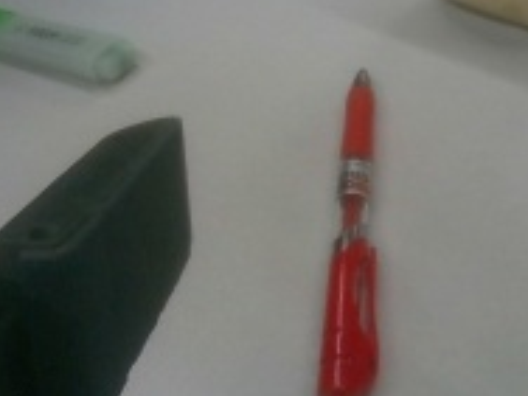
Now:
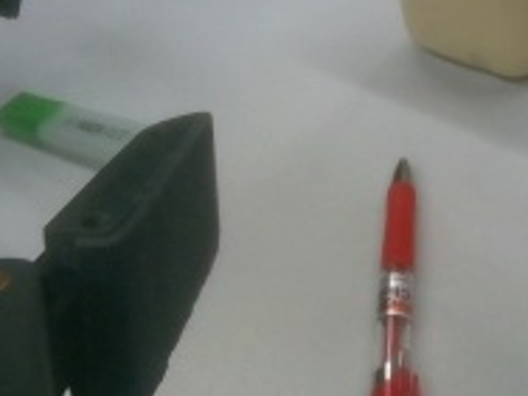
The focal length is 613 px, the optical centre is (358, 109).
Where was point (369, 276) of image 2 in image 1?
[329, 164]
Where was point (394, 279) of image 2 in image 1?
[354, 164]
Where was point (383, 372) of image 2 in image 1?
[340, 242]
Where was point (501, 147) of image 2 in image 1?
[458, 64]
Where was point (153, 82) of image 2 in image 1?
[109, 1]
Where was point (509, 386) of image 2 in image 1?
[462, 259]
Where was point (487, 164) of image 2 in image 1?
[444, 78]
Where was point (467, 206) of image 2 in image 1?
[424, 112]
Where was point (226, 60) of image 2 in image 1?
out of view
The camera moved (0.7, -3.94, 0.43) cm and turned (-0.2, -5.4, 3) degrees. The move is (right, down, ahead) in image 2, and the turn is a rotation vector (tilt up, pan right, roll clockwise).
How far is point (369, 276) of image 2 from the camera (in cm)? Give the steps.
Match in image 1: (329, 164)
Lens distortion: small
With the camera's turn undone = (329, 164) rotated by (0.2, 5.4, -3) degrees = (390, 162)
Shift in y = 162 - 276 = -114 px
Pixels from centre = 162 - 109 = 53 px
Depth = (focal length · move down - pixels from centre · move ahead) / shift = (613 · (-3.94) - 53 · 0.43) / (-114) = (-2415.22 - 22.79) / (-114) = -2438.01 / (-114) = 21.4 cm
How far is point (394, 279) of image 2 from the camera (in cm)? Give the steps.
Match in image 1: (354, 164)
Lens distortion: small
With the camera's turn undone = (354, 164) rotated by (0.2, 5.4, -3) degrees = (415, 161)
Shift in y = 161 - 279 = -118 px
Pixels from centre = 161 - 109 = 52 px
Depth = (focal length · move down - pixels from centre · move ahead) / shift = (613 · (-3.94) - 52 · 0.43) / (-118) = (-2415.22 - 22.36) / (-118) = -2437.58 / (-118) = 20.7 cm
